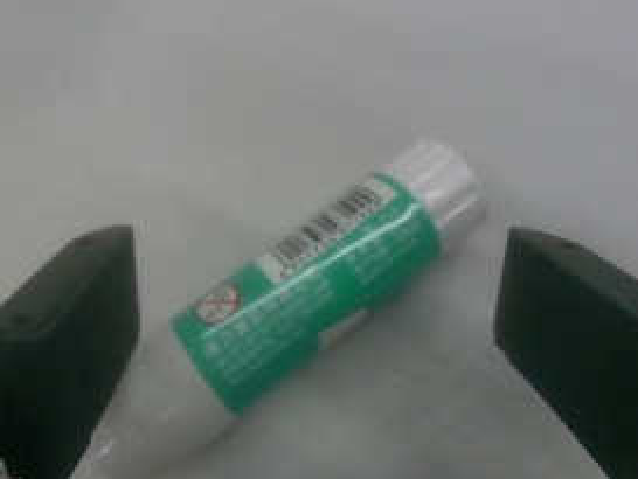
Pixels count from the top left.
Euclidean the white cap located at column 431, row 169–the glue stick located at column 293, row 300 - 4.1 centimetres
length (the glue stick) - 9.4 centimetres
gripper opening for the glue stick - 2.4 centimetres
